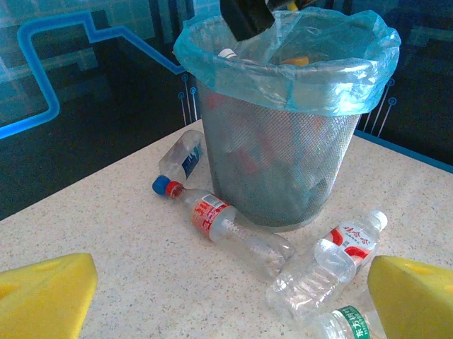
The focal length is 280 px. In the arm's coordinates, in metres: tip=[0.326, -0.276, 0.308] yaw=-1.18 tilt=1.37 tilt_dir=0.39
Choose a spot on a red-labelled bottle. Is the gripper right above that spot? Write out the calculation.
Red-labelled bottle: at (212, 219)
Spot straight below the gripper: below the picture
Error right in the picture: about -0.029 m
Error up in the picture: about 0.226 m
Picture right, in the arm's axes = (cos(yaw), sin(yaw)) = (cos(-1.18), sin(-1.18)) = (0.381, -0.925)
Picture up, in the arm's axes = (-sin(yaw), cos(yaw)) = (0.925, 0.381)
Move = error right * picture right + error up * picture up = -0.029 * (0.381, -0.925) + 0.226 * (0.925, 0.381) = (0.198, 0.113) m
Goal = tip + move = (0.326, -0.276) + (0.198, 0.113) = (0.524, -0.163) m
Distance to move = sqrt(0.198^2 + 0.113^2) = 0.228 m
Lined up (within 0.02 m)? 0.228 >= 0.02, so no
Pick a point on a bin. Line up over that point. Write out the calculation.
Bin: at (283, 176)
Spot straight below the gripper: below the picture
Error right in the picture: about 0.068 m
Error up in the picture: about 0.233 m
Picture right, in the arm's axes = (cos(yaw), sin(yaw)) = (cos(-1.18), sin(-1.18)) = (0.381, -0.925)
Picture up, in the arm's axes = (-sin(yaw), cos(yaw)) = (0.925, 0.381)
Move = error right * picture right + error up * picture up = 0.068 * (0.381, -0.925) + 0.233 * (0.925, 0.381) = (0.241, 0.026) m
Goal = tip + move = (0.326, -0.276) + (0.241, 0.026) = (0.567, -0.250) m
Distance to move = sqrt(0.241^2 + 0.026^2) = 0.242 m
Lined up to begin with (within 0.02 m)? 0.242 >= 0.02, so no
